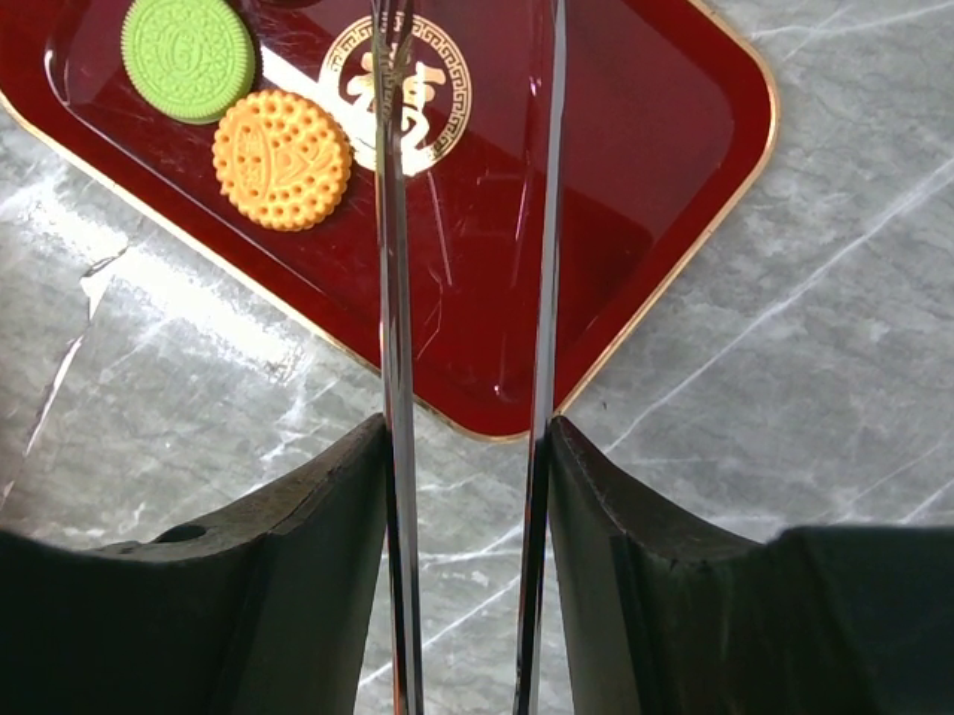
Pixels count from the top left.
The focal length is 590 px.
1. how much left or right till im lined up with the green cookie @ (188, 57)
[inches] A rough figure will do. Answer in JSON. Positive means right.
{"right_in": -4}
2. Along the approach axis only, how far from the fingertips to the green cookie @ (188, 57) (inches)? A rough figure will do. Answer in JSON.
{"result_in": 5}
